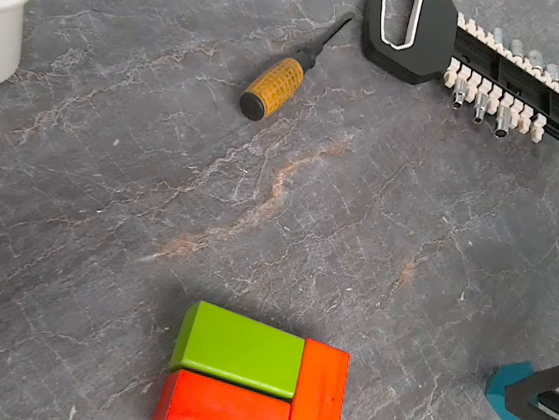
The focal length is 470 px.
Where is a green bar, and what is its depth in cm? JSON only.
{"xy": [233, 349], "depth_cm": 23.1}
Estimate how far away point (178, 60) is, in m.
0.301
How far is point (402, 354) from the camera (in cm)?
31.9
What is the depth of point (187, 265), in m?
0.263
